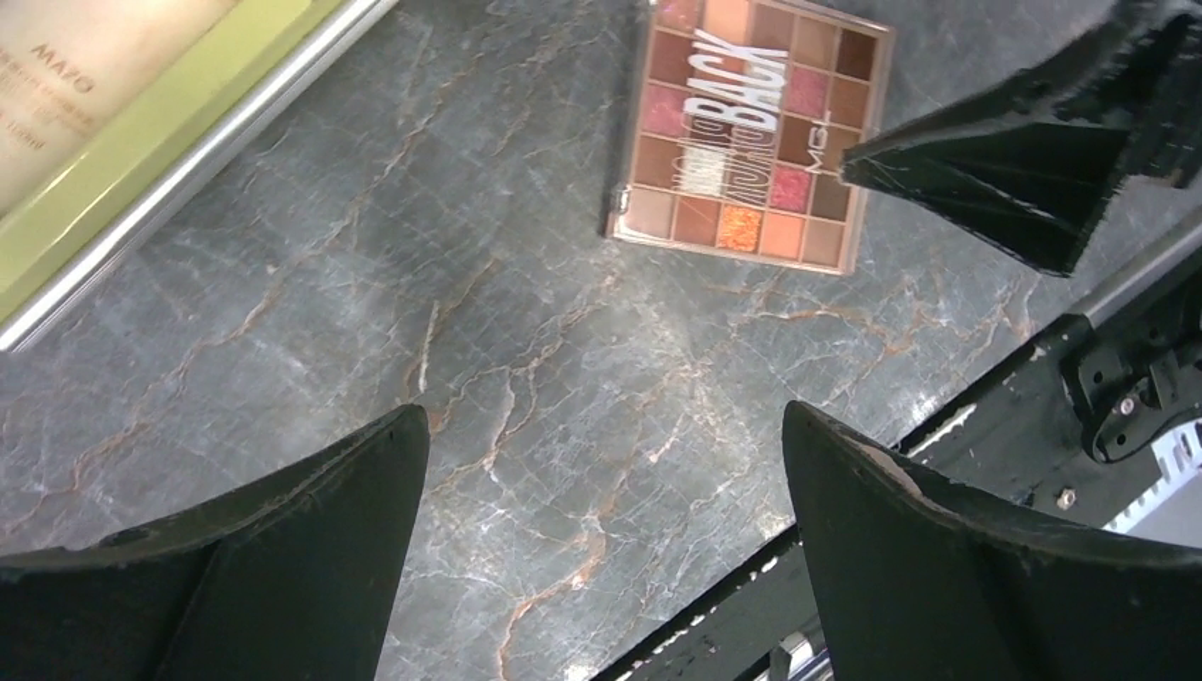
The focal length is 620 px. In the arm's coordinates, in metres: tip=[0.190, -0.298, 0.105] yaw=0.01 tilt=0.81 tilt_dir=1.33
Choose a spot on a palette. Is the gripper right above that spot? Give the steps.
Palette: at (766, 71)
Where the gripper would land: (545, 365)
Error right in the image ≈ 0.088 m
Error up in the image ≈ 0.113 m
Image right, in the arm's axes = (cos(yaw), sin(yaw)) = (cos(0.01), sin(0.01)) = (1.000, 0.010)
Image up, in the arm's axes = (-sin(yaw), cos(yaw)) = (-0.010, 1.000)
Move = error right · image right + error up · image up = 0.088 · (1.000, 0.010) + 0.113 · (-0.010, 1.000) = (0.087, 0.114) m
New position = tip + move = (0.190, -0.298) + (0.087, 0.114) = (0.277, -0.184) m
Length of the move = √(0.087² + 0.114²) = 0.143 m
Lined up (within 0.02 m)? 0.143 ≥ 0.02, so no
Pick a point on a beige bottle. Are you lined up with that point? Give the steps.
Beige bottle: at (85, 48)
Where the gripper would land: (545, 365)
Error right in the image ≈ -0.117 m
Error up in the image ≈ 0.089 m
Image right, in the arm's axes = (cos(yaw), sin(yaw)) = (cos(0.01), sin(0.01)) = (1.000, 0.010)
Image up, in the arm's axes = (-sin(yaw), cos(yaw)) = (-0.010, 1.000)
Move = error right · image right + error up · image up = -0.117 · (1.000, 0.010) + 0.089 · (-0.010, 1.000) = (-0.118, 0.088) m
New position = tip + move = (0.190, -0.298) + (-0.118, 0.088) = (0.072, -0.210) m
Length of the move = √((-0.118)² + 0.088²) = 0.147 m
Lined up (within 0.02 m)? 0.147 ≥ 0.02, so no
